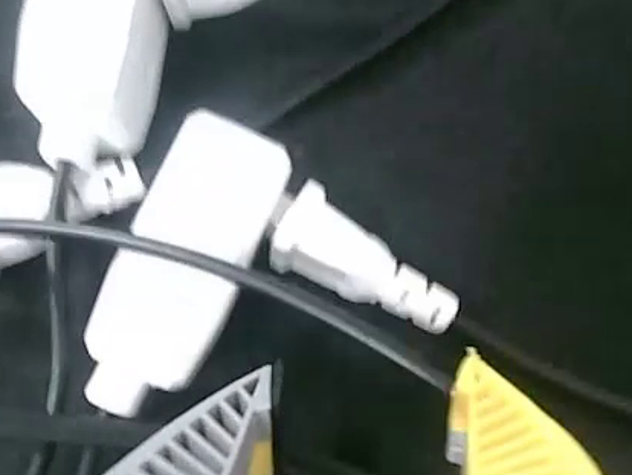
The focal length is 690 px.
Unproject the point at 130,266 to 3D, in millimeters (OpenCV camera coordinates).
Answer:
(-35, 6, 131)

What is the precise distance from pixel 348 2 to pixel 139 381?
0.364 ft

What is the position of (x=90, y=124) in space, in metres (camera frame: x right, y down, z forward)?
(-0.047, -0.024, 0.149)

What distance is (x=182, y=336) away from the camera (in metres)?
0.13

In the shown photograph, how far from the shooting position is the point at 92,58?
14.8 cm

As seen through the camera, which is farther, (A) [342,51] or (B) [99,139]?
(A) [342,51]

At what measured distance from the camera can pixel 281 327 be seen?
15.2 cm

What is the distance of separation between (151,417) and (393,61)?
10.3 centimetres

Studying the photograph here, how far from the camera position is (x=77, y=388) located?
148 millimetres

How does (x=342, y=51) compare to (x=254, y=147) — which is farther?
(x=342, y=51)

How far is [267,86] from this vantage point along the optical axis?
0.17 meters

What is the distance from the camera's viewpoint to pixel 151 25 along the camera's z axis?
0.520 feet

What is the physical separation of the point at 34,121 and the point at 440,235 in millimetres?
101

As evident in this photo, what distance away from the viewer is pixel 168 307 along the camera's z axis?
0.424 feet

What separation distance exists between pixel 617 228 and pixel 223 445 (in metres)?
0.11

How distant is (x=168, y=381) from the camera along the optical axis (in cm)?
12.9

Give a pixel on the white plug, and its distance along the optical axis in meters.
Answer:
(354, 263), 0.138 meters

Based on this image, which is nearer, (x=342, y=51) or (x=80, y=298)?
(x=80, y=298)
